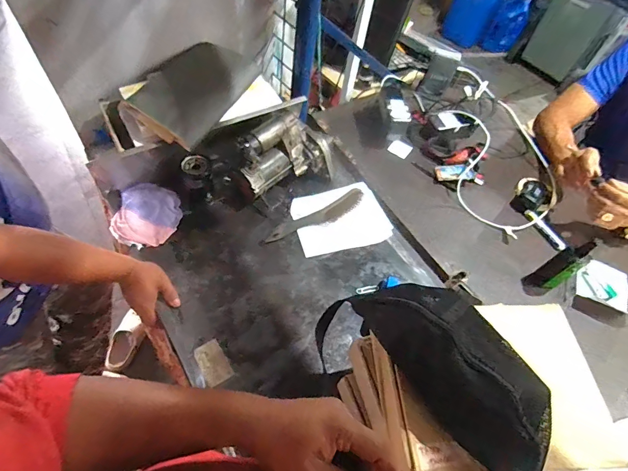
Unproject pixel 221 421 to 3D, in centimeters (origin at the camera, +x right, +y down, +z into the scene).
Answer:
(-8.5, 17.0, 34.3)

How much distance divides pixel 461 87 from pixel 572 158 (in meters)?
0.33

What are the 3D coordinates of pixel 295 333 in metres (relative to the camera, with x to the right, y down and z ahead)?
(-0.036, 0.181, 0.701)

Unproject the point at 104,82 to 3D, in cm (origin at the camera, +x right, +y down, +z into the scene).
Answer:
(-43.5, -31.7, 76.1)

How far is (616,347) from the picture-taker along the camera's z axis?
0.77m

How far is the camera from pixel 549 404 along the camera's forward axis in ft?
1.46

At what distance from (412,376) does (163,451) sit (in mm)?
281

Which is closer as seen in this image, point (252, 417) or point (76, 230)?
point (252, 417)

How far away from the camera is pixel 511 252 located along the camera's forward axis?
2.777ft

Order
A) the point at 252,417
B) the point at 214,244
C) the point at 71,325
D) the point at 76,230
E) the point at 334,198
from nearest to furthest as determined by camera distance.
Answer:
the point at 252,417 < the point at 214,244 < the point at 334,198 < the point at 71,325 < the point at 76,230

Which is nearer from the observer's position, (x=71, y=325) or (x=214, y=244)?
(x=214, y=244)

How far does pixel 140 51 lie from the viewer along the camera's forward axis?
29.84 inches

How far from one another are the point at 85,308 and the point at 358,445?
2.960 ft

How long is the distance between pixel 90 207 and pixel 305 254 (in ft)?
4.35

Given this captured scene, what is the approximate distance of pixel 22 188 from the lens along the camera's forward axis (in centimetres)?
65.4

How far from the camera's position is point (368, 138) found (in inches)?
38.60

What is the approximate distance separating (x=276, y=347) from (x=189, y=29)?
2.218 feet

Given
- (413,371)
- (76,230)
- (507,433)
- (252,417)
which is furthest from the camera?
(76,230)

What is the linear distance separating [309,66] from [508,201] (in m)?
0.56

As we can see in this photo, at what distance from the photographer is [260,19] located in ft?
2.83

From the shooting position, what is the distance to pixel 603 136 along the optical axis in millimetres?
1127

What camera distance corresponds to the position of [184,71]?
0.72m

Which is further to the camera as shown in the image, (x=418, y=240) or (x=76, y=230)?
(x=76, y=230)
